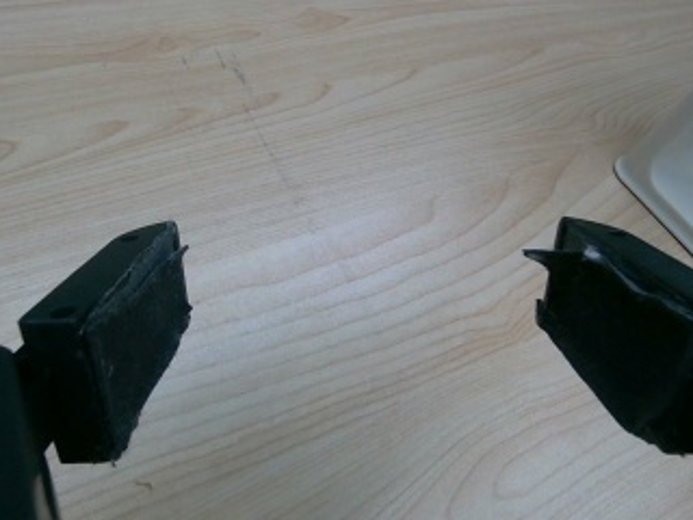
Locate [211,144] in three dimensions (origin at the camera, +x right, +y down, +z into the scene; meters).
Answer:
(-0.069, -0.059, 0.239)

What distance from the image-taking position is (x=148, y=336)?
86 mm

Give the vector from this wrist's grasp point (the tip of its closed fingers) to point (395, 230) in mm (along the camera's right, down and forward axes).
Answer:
(21, -10, 124)

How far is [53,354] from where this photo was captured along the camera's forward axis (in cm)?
6.8

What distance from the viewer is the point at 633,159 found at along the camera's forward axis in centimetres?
28.1

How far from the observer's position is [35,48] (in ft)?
0.824

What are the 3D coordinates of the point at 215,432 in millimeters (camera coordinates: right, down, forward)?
(-47, 62, 167)

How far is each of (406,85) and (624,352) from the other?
24.8 centimetres

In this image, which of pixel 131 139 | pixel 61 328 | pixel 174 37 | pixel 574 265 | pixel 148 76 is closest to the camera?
pixel 61 328

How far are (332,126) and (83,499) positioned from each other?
0.205 m

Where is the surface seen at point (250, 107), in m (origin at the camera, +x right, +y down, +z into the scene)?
(-0.054, -0.084, 0.259)

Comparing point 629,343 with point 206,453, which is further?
point 206,453

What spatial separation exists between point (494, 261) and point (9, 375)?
0.686 feet

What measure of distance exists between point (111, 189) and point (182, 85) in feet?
0.262

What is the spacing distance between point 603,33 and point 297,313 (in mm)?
358

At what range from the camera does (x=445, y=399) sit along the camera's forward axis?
19.1cm

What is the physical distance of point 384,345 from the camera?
0.198 m

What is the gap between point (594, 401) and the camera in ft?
0.667

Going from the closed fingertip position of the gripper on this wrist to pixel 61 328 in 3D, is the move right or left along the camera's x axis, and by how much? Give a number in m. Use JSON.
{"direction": "left", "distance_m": 0.043}

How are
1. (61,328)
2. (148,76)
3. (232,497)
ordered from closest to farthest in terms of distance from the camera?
(61,328) → (232,497) → (148,76)

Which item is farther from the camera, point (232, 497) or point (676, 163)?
point (676, 163)

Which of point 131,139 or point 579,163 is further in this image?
point 579,163

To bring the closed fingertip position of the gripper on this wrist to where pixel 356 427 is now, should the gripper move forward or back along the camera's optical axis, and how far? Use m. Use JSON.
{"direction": "forward", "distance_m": 0.070}

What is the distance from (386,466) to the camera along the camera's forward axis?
0.567 ft

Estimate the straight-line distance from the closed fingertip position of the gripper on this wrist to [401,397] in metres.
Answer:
0.101

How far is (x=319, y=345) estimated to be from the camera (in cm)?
19.3

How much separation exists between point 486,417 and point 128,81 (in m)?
0.245
